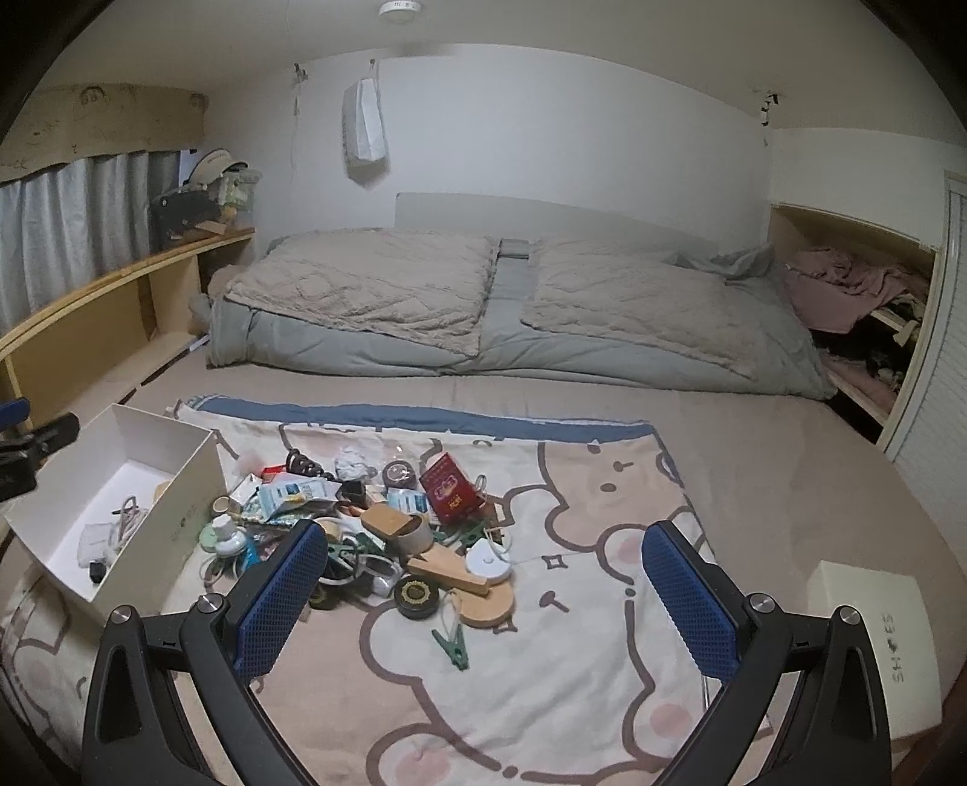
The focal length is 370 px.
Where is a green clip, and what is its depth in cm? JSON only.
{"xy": [454, 648], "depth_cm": 31.5}
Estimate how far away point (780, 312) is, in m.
0.95
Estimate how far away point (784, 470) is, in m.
0.59
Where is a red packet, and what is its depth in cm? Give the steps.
Location: (451, 495)
Edge pixels: (430, 505), (465, 477)
Size in the image = sqrt((465 - 430)^2 + (505 - 477)^2) = 45 px
Physical size ≈ 5.8 cm
Depth = focal length * physical size / size in the image = 370 * 5.8 / 45 = 47.7 cm
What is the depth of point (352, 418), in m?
0.62
